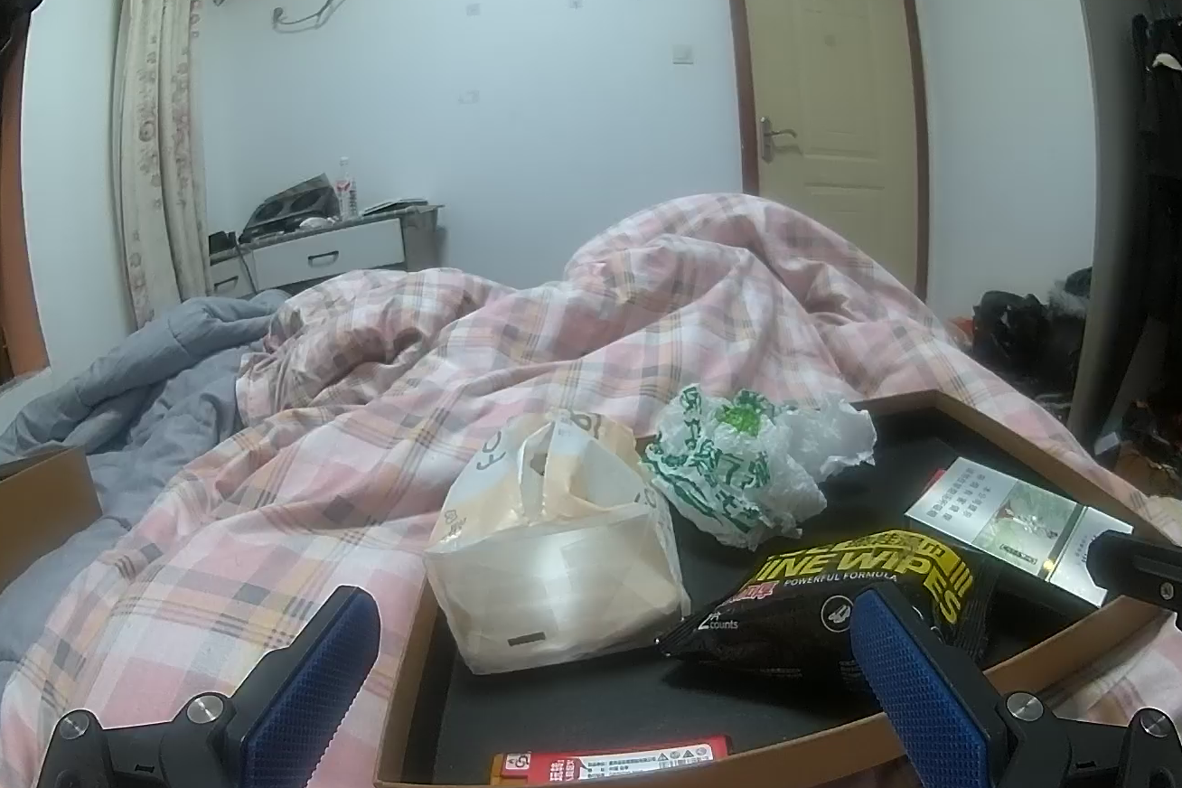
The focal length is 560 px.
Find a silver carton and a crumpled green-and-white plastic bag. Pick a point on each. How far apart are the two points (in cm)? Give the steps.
Silver carton: at (1008, 528), depth ≈ 16.9 cm
Crumpled green-and-white plastic bag: at (737, 464), depth ≈ 23.7 cm
Gap in the image plane ≈ 9.8 cm
Depth gap = 23.7 - 16.9 = 6.8 cm
Straight-line distance = sqrt(gap in the image plane^2 + depth gap^2) = sqrt(9.8^2 + 6.8^2) = 11.9 cm
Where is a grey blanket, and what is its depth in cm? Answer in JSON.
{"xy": [150, 392], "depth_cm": 58.2}
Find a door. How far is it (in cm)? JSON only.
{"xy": [828, 85], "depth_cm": 172.0}
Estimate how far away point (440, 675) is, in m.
0.18
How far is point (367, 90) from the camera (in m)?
1.60
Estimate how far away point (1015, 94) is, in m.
1.26
